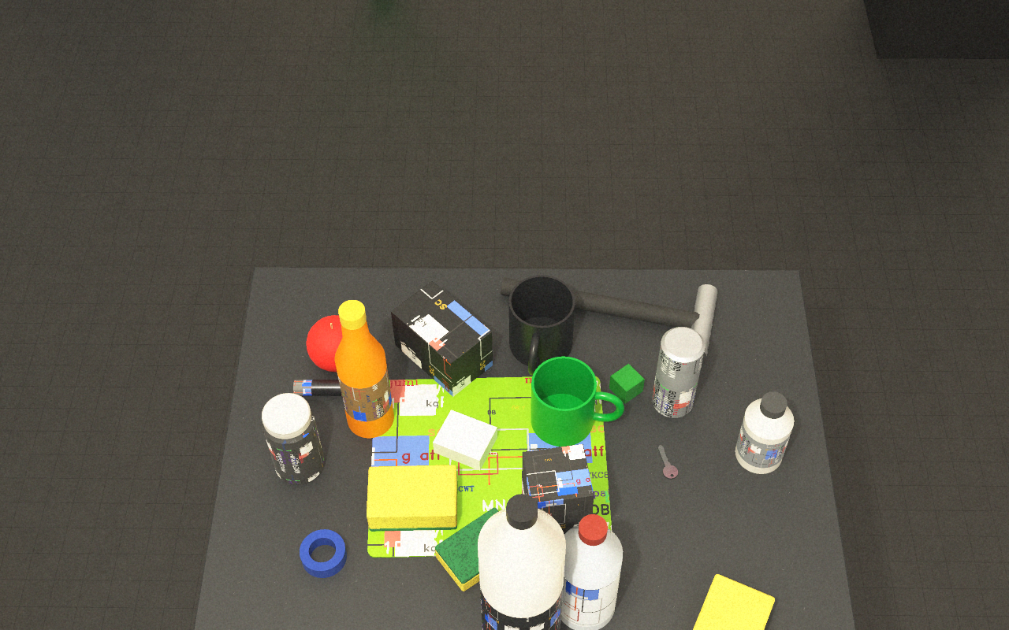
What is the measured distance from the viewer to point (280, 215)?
9.598ft

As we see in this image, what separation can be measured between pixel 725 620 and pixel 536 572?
0.981ft

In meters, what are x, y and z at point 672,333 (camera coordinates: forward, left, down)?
(1.534, -0.204, 0.022)

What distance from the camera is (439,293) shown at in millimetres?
1641

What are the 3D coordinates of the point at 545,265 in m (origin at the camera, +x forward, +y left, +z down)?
(2.831, -0.092, -0.110)

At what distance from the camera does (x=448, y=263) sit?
283.7 cm

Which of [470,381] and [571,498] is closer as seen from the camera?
[571,498]

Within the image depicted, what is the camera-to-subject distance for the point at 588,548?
1.325 meters

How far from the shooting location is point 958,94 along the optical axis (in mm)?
3143

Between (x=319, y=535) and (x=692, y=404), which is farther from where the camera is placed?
(x=692, y=404)

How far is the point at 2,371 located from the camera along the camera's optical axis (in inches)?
105.27

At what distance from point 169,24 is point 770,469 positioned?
91.91 inches

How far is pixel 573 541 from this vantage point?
52.76 inches

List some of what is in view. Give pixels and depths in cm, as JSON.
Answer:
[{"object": "block", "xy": [627, 383], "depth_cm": 161.4}, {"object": "jar", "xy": [292, 439], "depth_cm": 148.1}]

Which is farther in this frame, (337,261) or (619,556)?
(337,261)

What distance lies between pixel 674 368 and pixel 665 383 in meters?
0.041

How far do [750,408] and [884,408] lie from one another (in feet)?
3.887

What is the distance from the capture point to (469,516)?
5.042 ft
